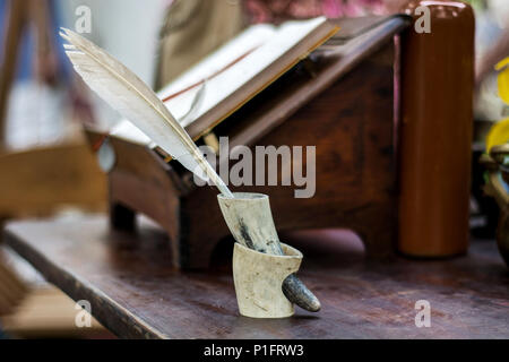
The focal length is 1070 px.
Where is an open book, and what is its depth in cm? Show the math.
Location: (235, 74)
Edges: (120, 137), (326, 19)
Size in the image = √((326 - 120)² + (137 - 19)²) = 237 px
Actual size ≈ 31.4 cm
Distance from the camera = focal length × actual size / size in the image = 1070 × 31.4 / 237 = 141.8 cm
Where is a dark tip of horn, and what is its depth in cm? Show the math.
Location: (300, 294)
Edges: (285, 279), (318, 310)
Size in the image = √((318 - 285)² + (310 - 279)²) = 45 px
Actual size ≈ 4.7 cm
Distance from the camera = focal length × actual size / size in the image = 1070 × 4.7 / 45 = 111.8 cm
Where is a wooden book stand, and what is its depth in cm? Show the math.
Location: (288, 118)
Edges: (114, 226), (395, 102)
Size in the image = √((395 - 114)² + (226 - 102)²) = 307 px
Actual size ≈ 40.1 cm
Distance from the camera = focal length × actual size / size in the image = 1070 × 40.1 / 307 = 139.8 cm
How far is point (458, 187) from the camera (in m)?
1.43
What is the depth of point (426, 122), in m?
1.41
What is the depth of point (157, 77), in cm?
188.6
